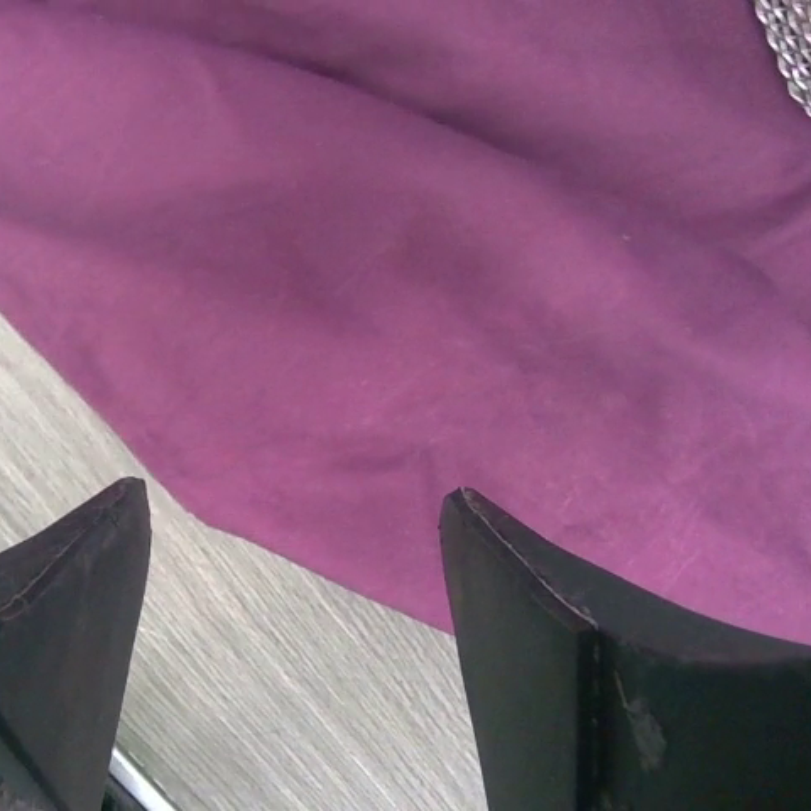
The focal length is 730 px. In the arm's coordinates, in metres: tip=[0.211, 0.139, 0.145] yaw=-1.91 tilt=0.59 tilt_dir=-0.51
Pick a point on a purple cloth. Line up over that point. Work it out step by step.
Purple cloth: at (418, 249)
Spot straight below the gripper: (257, 361)
Offset right in the image ≈ 0.051 m
Offset up in the image ≈ 0.044 m
Image right, in the arm's axes = (cos(yaw), sin(yaw)) = (cos(-1.91), sin(-1.91)) = (-0.333, -0.943)
Image up, in the arm's axes = (-sin(yaw), cos(yaw)) = (0.943, -0.333)
Move = offset right × image right + offset up × image up = 0.051 × (-0.333, -0.943) + 0.044 × (0.943, -0.333) = (0.025, -0.063) m
Target = tip + move = (0.211, 0.139) + (0.025, -0.063) = (0.236, 0.076) m
Length of the move = √(0.025² + (-0.063)²) = 0.068 m
Lined up before moving (within 0.02 m)? 0.068 ≥ 0.02, so no
